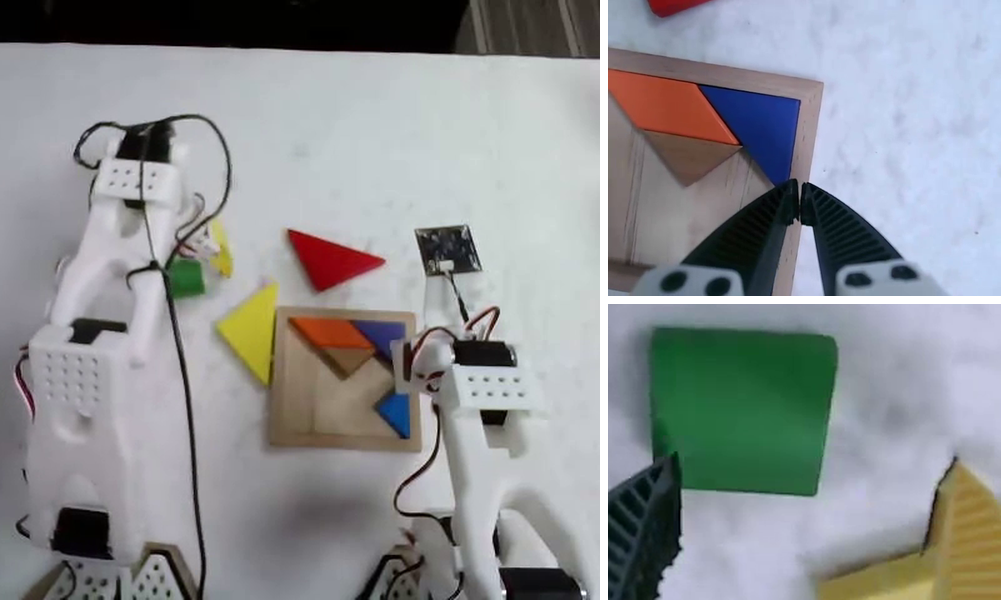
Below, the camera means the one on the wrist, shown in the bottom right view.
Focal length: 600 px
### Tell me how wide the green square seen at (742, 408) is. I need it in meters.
0.036 m

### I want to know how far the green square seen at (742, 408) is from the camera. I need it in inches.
4.7 in

